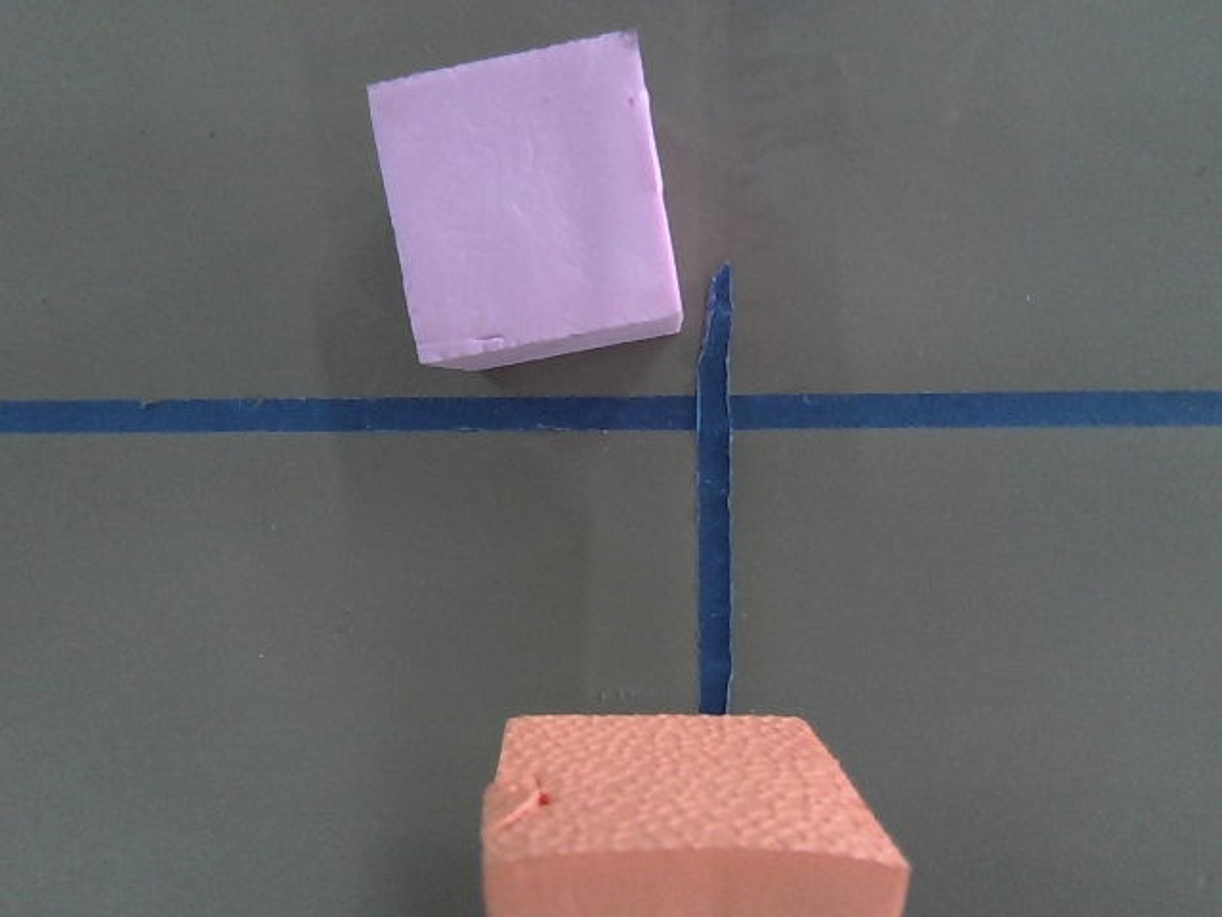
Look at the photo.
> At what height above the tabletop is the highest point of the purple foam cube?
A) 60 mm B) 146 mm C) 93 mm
A
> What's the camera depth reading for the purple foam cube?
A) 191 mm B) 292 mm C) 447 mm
A
